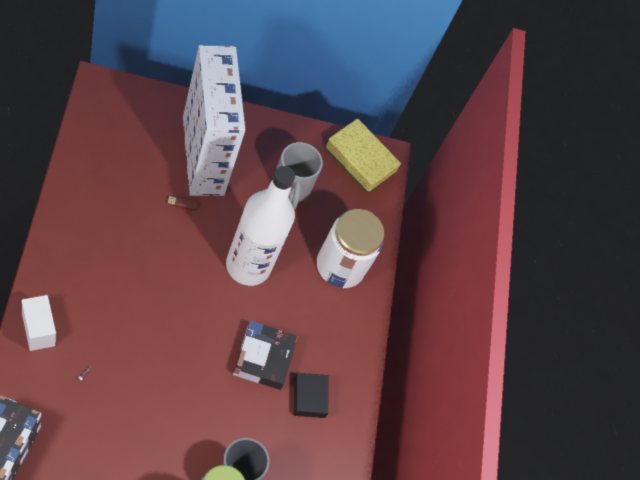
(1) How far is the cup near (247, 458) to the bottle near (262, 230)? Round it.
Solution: The distance is about 1 foot.
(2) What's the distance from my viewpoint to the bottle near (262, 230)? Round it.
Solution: I'd say 6 feet.
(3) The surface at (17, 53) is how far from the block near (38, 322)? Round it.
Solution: The distance is about 5 feet.
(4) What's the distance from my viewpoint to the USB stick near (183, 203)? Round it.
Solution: I'd estimate 6 feet.
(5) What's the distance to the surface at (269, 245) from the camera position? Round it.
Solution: 6 feet or so.
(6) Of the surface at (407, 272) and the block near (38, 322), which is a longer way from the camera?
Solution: It's the surface at (407, 272).
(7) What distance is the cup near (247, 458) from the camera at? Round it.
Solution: That's 6 feet.
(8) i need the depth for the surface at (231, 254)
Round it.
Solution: 6 feet, roughly.
